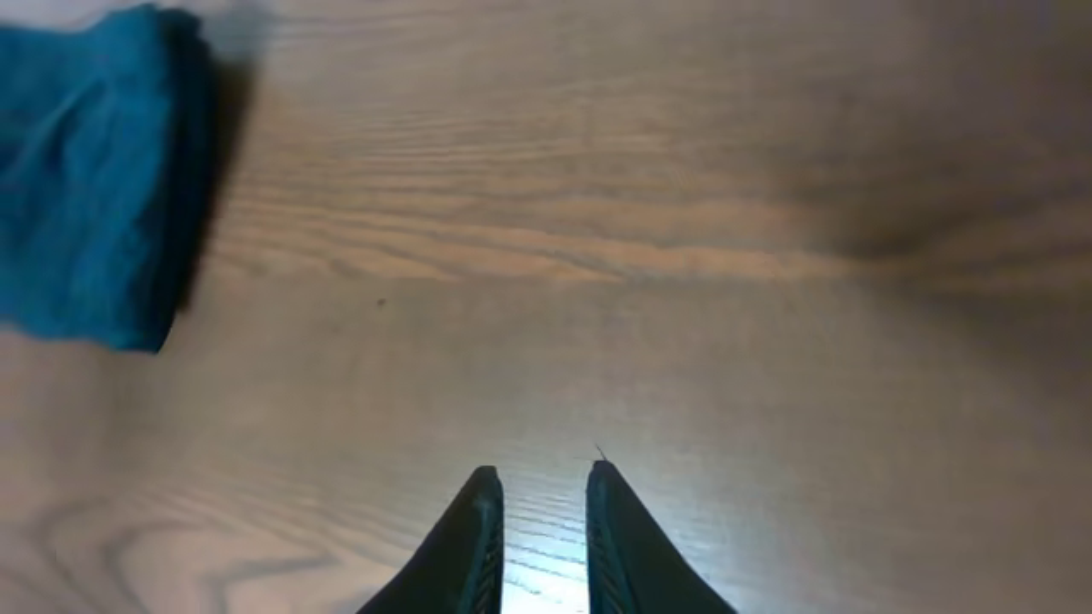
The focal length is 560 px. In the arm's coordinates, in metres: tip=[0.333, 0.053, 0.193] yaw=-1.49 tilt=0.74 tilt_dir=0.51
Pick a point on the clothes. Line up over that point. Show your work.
Clothes: at (94, 171)
Going straight down, the gripper lands at: (687, 461)
Gap right in the image ~ -0.382 m
Gap up in the image ~ 0.189 m
Image right, in the arm's axes = (cos(yaw), sin(yaw)) = (cos(-1.49), sin(-1.49)) = (0.081, -0.997)
Image up, in the arm's axes = (-sin(yaw), cos(yaw)) = (0.997, 0.081)
Move = gap right * image right + gap up * image up = -0.382 * (0.081, -0.997) + 0.189 * (0.997, 0.081) = (0.157, 0.396) m
Target = tip + move = (0.333, 0.053) + (0.157, 0.396) = (0.490, 0.449) m
Distance to move = sqrt(0.157**2 + 0.396**2) = 0.426 m
Lined up before the move (within 0.02 m)? 0.426 >= 0.02, so no
